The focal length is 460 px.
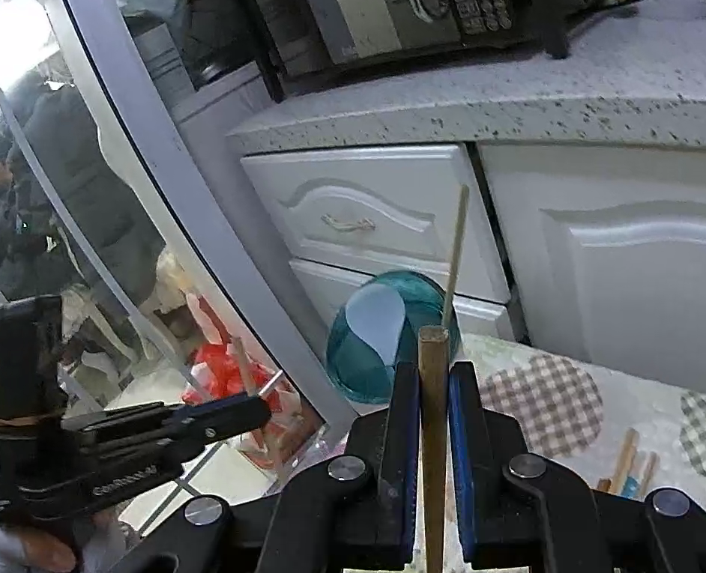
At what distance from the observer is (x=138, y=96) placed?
641 millimetres

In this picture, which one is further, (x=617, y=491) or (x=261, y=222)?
(x=261, y=222)

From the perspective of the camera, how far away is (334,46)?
595 mm

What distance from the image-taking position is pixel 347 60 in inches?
23.54

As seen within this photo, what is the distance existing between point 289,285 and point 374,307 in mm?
520

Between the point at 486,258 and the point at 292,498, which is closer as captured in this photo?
the point at 292,498

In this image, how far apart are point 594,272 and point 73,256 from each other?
5.691ft

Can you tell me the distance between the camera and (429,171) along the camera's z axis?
0.473 metres

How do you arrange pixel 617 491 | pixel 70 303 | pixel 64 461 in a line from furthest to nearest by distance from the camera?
pixel 70 303 → pixel 617 491 → pixel 64 461

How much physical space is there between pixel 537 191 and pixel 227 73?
65.0 cm

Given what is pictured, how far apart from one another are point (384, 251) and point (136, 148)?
0.435 meters

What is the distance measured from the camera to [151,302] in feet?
4.688

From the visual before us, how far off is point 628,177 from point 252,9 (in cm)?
63.5

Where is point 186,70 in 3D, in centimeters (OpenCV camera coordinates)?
(-31.8, -38.5, 74.6)

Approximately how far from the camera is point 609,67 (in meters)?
0.332

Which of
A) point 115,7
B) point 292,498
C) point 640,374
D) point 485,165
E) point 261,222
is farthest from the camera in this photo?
point 261,222

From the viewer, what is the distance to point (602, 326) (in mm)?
486

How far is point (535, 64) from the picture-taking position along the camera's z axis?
0.408 meters

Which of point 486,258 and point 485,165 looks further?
point 486,258

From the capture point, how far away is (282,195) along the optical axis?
0.740 m

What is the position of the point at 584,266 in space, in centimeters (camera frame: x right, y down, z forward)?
(24.3, -2.0, 44.4)

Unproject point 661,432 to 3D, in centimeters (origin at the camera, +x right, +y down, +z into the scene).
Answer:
(26.1, 13.3, 32.2)

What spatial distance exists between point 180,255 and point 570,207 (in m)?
0.801
